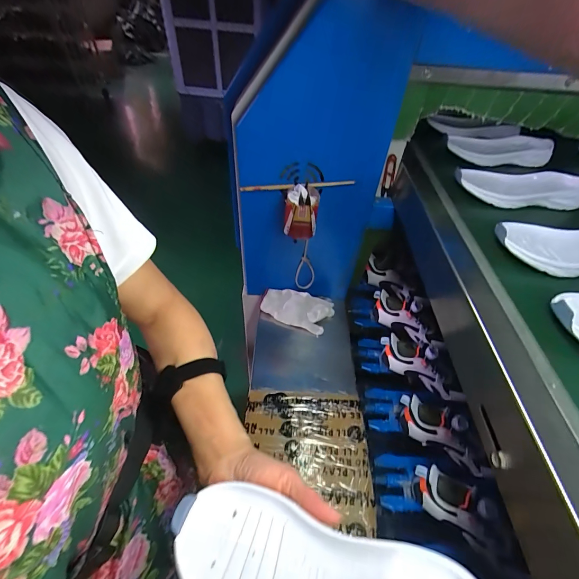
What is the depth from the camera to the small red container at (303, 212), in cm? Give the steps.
Edge pixels: (303, 184), (295, 240)
Physical span across the view ≈ 11.4 cm
Apparent span = √((303 - 295)² + (240 - 184)²) = 57 px
Focal length ≈ 310 px
Depth = focal length · physical span / apparent span = 310 · 11.4 / 57 = 62.0 cm
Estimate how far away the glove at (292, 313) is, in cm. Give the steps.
Edge pixels: (265, 293), (331, 317)
Physical span across the view ≈ 18.4 cm
Apparent span = √((331 - 265)² + (317 - 293)²) = 70 px
Depth = focal length · physical span / apparent span = 310 · 18.4 / 70 = 81.5 cm
